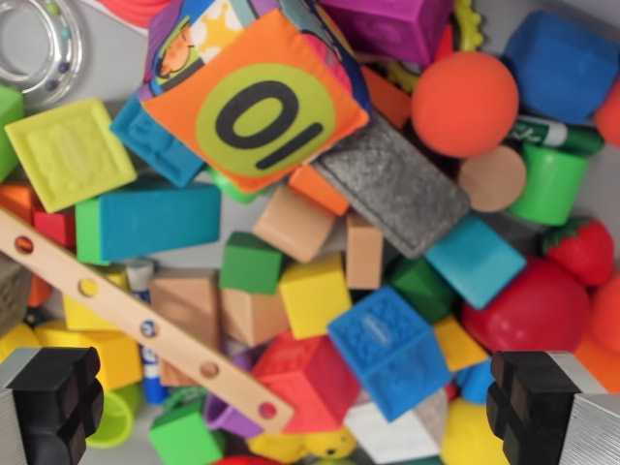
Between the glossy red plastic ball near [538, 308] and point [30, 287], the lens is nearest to the glossy red plastic ball near [538, 308].
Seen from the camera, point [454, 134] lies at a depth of 27.7 centimeters.
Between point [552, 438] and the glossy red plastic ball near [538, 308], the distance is 23.0 centimeters.
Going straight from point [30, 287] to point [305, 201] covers 21.2 centimeters.
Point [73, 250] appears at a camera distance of 34.5 centimeters.
